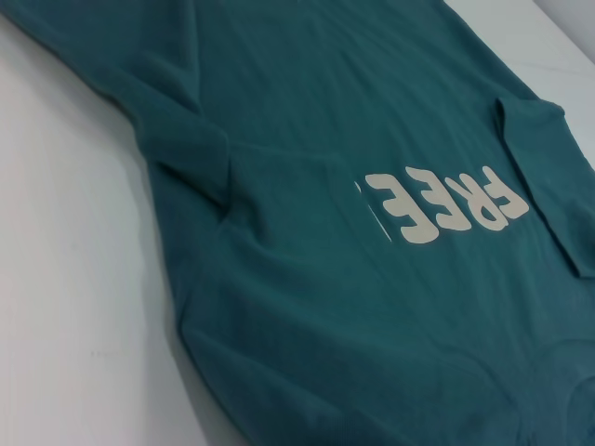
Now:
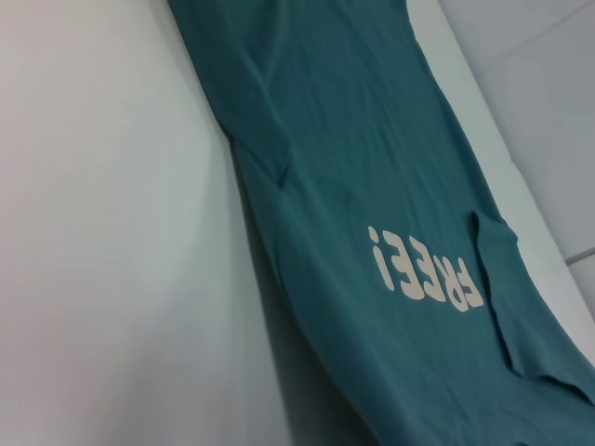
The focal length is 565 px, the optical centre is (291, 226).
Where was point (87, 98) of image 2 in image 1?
[47, 390]
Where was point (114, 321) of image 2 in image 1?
out of view
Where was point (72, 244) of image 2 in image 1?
out of view
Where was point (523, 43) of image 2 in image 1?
out of view
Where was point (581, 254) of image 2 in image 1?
out of view
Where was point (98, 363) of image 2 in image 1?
out of view
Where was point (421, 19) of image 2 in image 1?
out of view
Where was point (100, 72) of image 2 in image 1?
[58, 333]
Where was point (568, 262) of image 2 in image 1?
out of view
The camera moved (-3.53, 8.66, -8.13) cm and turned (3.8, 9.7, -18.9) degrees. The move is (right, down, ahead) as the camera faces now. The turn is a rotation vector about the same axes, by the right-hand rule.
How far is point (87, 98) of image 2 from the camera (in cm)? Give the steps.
In image 1: (47, 390)
Lens distortion: small
Without the rotation = (47, 390) rotated by (-3.8, -9.7, 18.9) degrees = (-135, 334)
Parallax in y = 334 − 98 = 236 px
Pixels from centre = 334 − 226 = 108 px
Depth = (focal length × move down − pixels from centre × move ahead) / parallax = (565 × 8.66 − 108 × (-8.13)) / 236 = (4892.9 − (-878.04)) / 236 = 5770.94 / 236 = 24.5 cm
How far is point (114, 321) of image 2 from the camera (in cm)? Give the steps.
In image 1: out of view, so can't triangulate
Depth by eye ≈ 20.1 cm
